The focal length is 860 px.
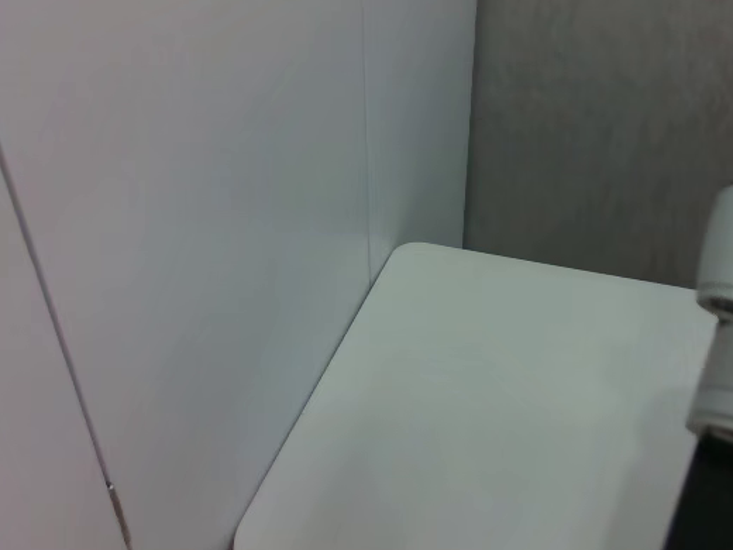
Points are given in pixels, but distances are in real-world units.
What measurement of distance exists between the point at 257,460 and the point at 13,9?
0.37 meters

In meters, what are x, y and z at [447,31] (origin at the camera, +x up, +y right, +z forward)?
(0.234, 0.078, 0.837)

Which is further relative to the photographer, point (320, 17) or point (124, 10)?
point (320, 17)

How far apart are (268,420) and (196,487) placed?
10.0 centimetres

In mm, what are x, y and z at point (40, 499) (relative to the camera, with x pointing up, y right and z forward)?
(-97, -141, 374)

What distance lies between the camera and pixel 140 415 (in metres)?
0.44

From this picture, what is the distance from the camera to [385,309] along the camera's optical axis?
0.77m

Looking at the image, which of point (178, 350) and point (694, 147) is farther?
point (694, 147)

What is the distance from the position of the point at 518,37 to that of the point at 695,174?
25.1 centimetres

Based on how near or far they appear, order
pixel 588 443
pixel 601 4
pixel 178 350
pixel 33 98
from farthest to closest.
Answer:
pixel 601 4 → pixel 588 443 → pixel 178 350 → pixel 33 98

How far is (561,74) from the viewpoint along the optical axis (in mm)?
941

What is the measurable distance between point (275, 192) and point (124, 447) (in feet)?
0.62

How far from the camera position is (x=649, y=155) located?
96.7cm

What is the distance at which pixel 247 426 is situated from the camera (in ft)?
1.88

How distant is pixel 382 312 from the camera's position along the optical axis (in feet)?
2.51

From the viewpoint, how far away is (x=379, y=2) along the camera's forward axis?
25.75 inches

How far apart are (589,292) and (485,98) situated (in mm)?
313

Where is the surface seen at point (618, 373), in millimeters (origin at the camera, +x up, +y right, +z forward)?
(-80, 205, 695)

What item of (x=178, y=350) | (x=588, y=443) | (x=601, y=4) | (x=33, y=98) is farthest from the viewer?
(x=601, y=4)

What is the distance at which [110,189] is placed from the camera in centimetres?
38.0

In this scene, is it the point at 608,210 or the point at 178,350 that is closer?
the point at 178,350

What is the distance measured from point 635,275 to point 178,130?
2.569ft

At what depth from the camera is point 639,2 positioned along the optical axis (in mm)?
871
